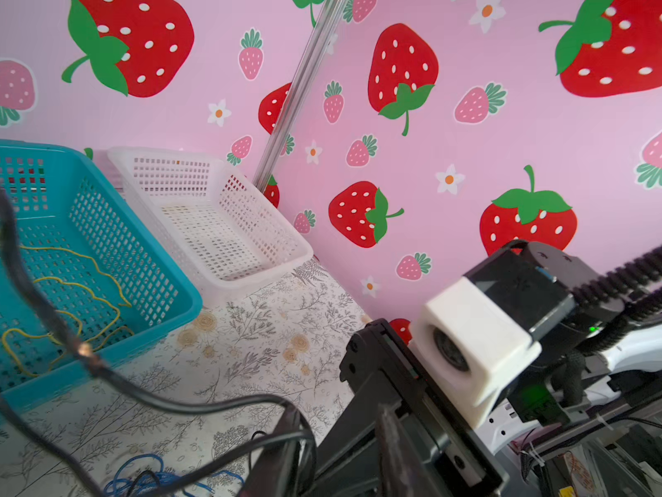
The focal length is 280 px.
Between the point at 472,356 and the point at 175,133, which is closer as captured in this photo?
the point at 472,356

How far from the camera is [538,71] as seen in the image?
526 mm

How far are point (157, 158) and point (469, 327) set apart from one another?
66.0cm

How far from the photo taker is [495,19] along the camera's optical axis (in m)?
0.549

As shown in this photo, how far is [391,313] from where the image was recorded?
777 millimetres

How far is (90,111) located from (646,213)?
3.276 feet

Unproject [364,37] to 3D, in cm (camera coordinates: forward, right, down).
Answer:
(69.2, 8.2, -47.6)

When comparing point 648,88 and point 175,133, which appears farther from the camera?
point 175,133

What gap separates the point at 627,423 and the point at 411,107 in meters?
0.762

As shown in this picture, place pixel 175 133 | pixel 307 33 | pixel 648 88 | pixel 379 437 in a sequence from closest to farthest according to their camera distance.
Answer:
pixel 379 437 → pixel 648 88 → pixel 175 133 → pixel 307 33

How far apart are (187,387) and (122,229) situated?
0.777 feet

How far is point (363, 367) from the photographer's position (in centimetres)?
16.5

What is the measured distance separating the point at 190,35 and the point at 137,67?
112mm

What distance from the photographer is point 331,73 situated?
0.754 metres

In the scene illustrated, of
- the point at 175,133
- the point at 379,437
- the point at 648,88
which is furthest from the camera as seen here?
the point at 175,133

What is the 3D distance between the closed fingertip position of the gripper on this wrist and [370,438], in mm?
53

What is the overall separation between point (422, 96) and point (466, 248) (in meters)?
0.341

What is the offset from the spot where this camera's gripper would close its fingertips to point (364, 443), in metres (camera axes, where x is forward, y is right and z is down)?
(0.039, 0.014, 0.034)

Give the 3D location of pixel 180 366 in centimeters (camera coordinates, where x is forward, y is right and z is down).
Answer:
(40.7, -22.0, 16.2)

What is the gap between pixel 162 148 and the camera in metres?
0.646

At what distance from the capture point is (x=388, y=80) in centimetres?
67.7

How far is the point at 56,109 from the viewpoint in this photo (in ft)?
1.578

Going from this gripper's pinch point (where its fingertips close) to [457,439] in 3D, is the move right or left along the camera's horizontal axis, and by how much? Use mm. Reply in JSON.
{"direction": "right", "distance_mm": 63}

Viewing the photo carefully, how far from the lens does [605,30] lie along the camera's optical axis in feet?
1.545

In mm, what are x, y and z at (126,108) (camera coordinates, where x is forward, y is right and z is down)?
(550, -385, -247)

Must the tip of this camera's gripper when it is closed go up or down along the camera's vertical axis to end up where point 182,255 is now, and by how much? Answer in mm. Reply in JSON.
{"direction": "up", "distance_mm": 44}
